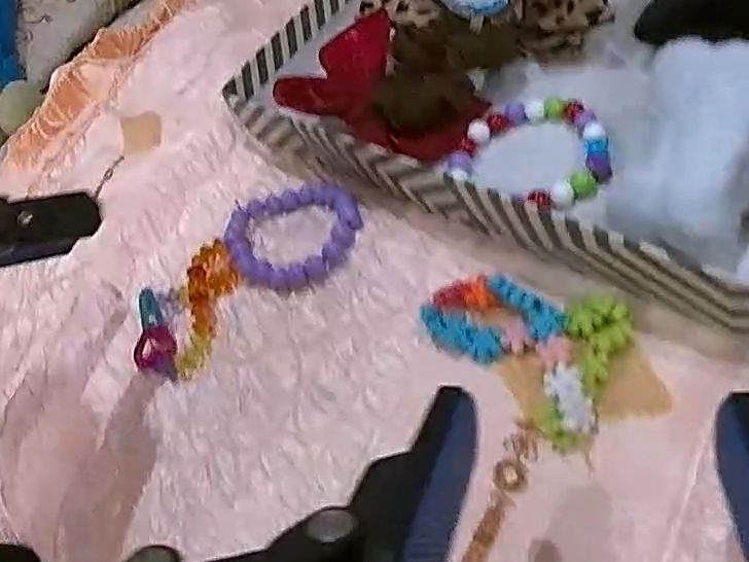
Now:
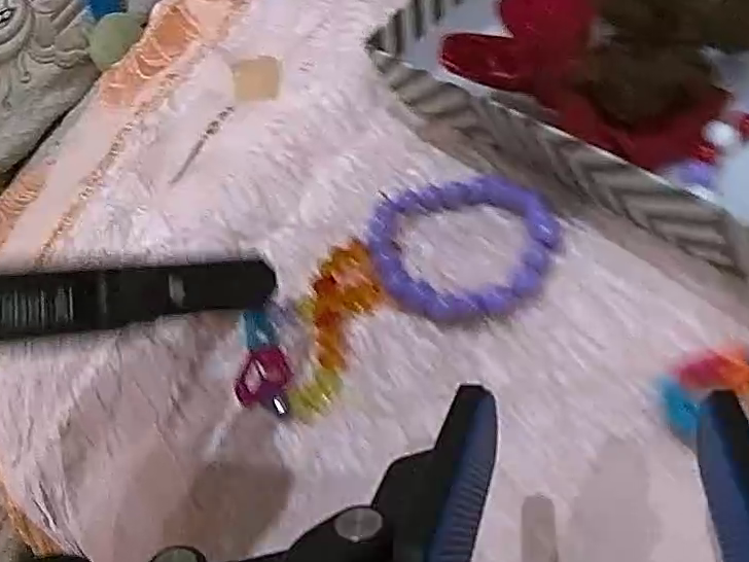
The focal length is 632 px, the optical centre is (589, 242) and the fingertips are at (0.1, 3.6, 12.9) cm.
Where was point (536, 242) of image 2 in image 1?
[344, 225]
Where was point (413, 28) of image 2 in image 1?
[258, 76]
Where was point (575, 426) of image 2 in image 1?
[370, 349]
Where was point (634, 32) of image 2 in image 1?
[409, 66]
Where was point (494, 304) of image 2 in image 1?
[314, 271]
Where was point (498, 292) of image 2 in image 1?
[317, 262]
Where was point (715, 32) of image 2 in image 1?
[474, 57]
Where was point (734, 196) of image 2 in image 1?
[483, 173]
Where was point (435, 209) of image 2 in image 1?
[276, 213]
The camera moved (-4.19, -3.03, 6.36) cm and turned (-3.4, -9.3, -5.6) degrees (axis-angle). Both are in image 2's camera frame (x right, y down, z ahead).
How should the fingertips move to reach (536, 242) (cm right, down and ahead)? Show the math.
In image 1: (344, 225)
Lens distortion: too large to triangulate
Estimated depth ≈ 19.4 cm
Right of the camera = (x - centre x) * depth / focal length = (536 - 589) * 19.4 / 632 = -1.6 cm
Down from the camera = (y - centre y) * depth / focal length = (242 - 242) * 19.4 / 632 = 0.0 cm
Offset = (right, down, depth) - fingertips = (-1.6, 0.0, 19.4) - (0.1, 3.6, 12.9) = (-1.7, -3.6, 6.5) cm
Between the fingers? no
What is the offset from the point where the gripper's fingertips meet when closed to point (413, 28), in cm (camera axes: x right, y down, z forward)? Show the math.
In image 1: (258, 76)
Lens distortion: too large to triangulate
Estimated depth ≈ 26.0 cm
Right of the camera ≈ -7.8 cm
Down from the camera ≈ -9.4 cm
Offset = (right, down, depth) - fingertips = (-7.8, -9.4, 26.0) - (0.1, 3.6, 12.9) = (-7.9, -13.0, 13.1) cm
Between the fingers? no
